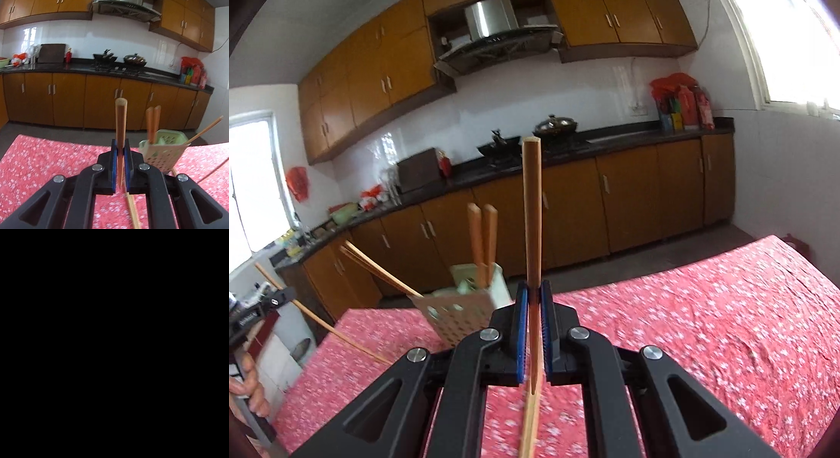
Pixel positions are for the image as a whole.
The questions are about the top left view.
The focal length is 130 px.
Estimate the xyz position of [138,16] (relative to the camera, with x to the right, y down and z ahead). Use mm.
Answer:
(310, -1360, 1330)

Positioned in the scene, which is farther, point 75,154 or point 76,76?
point 76,76

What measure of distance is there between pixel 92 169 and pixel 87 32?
6.238 feet

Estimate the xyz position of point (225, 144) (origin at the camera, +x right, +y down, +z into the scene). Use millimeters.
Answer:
(725, 201, 557)

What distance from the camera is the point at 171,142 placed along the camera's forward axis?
0.343 m

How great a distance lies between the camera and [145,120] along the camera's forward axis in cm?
161.7

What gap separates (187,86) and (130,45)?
1015 mm

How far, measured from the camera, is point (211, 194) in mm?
261

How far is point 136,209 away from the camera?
245 millimetres

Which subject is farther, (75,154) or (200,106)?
(200,106)

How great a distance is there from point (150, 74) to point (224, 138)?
152.8cm

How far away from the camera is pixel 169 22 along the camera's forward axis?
121.9 centimetres

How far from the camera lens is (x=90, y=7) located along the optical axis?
1.050 meters

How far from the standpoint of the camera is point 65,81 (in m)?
1.233

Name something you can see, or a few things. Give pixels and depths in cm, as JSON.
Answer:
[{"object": "wooden chopstick", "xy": [121, 122], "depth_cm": 9.5}, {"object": "red flowered tablecloth", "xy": [39, 163], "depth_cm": 32.1}, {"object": "pale green perforated utensil holder", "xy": [161, 152], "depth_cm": 29.6}]

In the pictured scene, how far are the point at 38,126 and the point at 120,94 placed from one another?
45.11 inches

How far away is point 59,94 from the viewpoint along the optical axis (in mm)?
1286

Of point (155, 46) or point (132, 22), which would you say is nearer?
point (132, 22)
